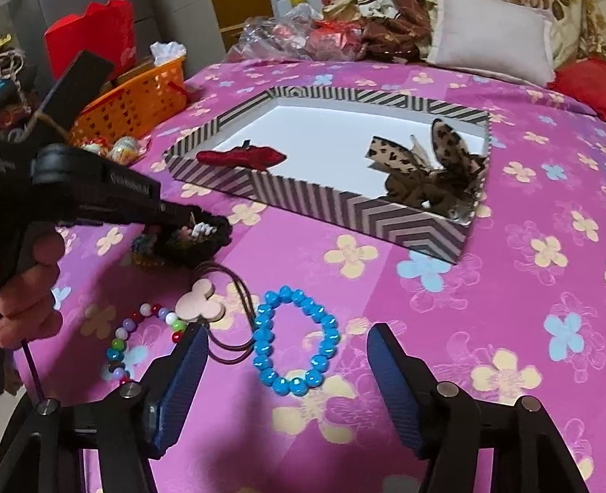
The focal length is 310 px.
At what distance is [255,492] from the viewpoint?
0.112 m

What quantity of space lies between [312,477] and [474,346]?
0.372 feet

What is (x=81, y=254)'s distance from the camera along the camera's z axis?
27.2 cm

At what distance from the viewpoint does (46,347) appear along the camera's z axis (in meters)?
0.186

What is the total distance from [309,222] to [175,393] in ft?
0.618

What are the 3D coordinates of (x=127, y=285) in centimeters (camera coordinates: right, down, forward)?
(-14.8, 3.3, 22.7)

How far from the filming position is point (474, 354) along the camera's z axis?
0.147m

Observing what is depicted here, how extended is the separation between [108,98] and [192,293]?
43.1 cm

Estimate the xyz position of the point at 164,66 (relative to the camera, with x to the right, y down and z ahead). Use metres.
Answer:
(-0.263, -0.354, 0.476)

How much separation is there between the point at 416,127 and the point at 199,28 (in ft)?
4.907

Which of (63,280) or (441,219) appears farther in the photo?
(63,280)

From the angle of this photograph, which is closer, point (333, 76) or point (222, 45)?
point (333, 76)

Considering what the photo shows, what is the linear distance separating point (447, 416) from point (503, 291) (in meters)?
0.144

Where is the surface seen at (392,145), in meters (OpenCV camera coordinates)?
(0.083, -0.092, 0.261)

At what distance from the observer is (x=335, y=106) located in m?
0.403

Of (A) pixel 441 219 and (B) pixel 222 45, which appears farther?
(B) pixel 222 45

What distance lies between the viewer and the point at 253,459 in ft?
0.411

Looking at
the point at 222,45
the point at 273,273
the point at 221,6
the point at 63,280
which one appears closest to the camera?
the point at 273,273

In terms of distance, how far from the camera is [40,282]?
0.120m

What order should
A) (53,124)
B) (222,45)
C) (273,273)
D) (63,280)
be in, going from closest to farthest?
1. (53,124)
2. (273,273)
3. (63,280)
4. (222,45)

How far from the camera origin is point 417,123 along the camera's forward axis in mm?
349

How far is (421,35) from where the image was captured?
2.294ft

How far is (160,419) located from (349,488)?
102 mm
